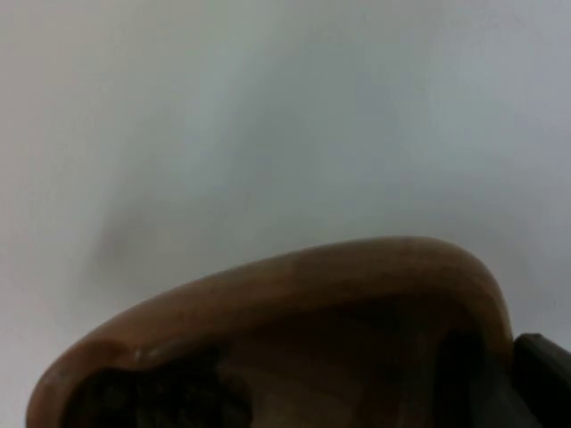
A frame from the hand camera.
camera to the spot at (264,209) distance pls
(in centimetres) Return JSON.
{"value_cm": 15.4}
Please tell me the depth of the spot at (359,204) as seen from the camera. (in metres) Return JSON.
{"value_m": 0.157}
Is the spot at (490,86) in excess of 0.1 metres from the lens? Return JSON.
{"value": true}
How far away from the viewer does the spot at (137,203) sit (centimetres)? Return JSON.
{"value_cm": 14.9}
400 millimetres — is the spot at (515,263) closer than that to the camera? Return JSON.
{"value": true}
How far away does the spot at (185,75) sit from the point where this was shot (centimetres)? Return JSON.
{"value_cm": 14.9}
